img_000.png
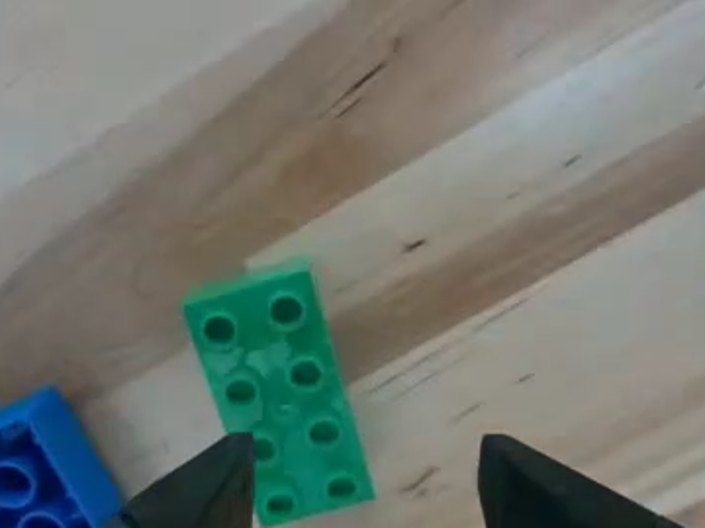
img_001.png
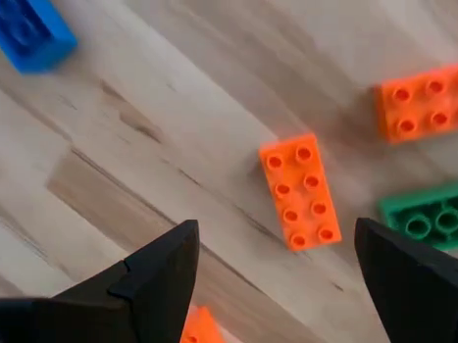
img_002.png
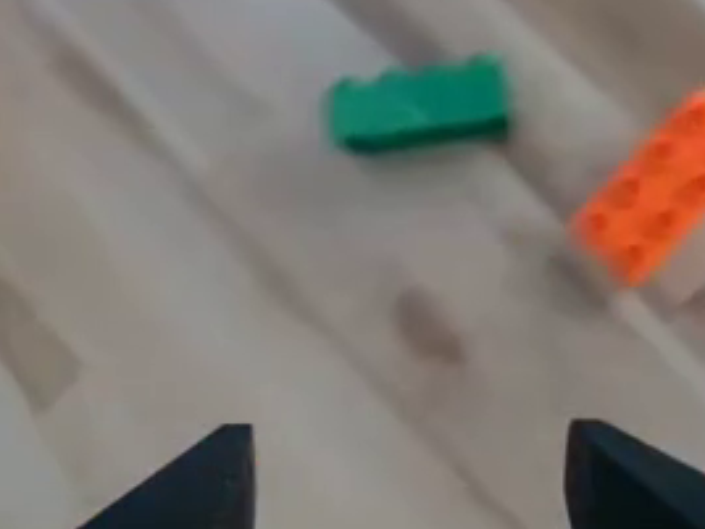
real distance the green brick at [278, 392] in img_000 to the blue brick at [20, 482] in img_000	2.7 in.
